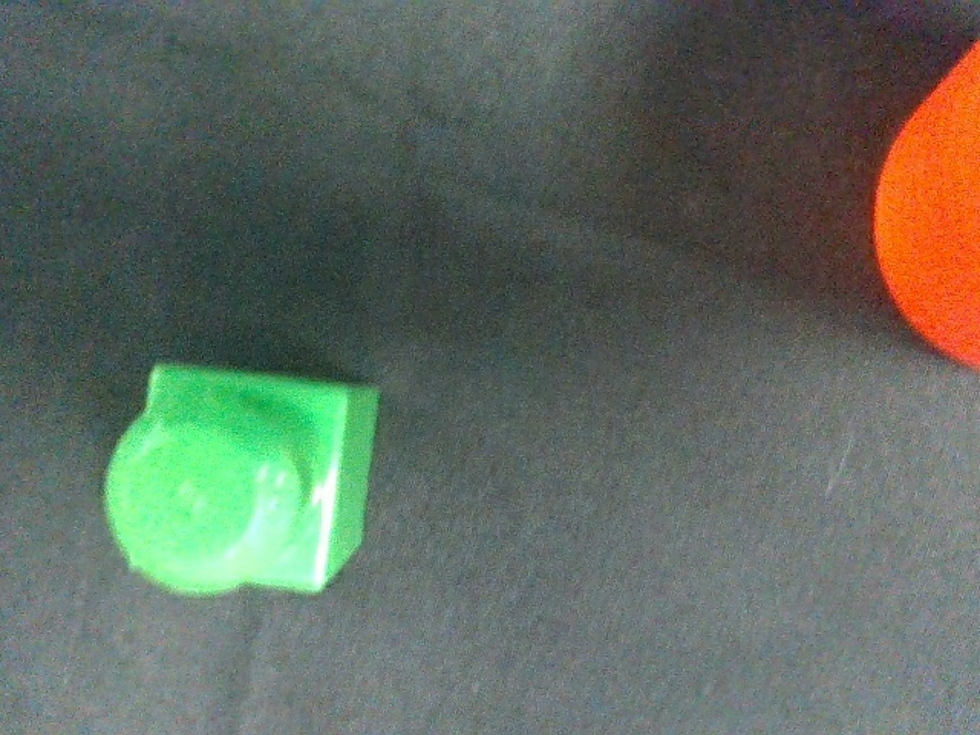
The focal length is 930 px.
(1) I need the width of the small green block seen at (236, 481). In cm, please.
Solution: about 3.3 cm
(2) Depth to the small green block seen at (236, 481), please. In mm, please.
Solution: about 125 mm
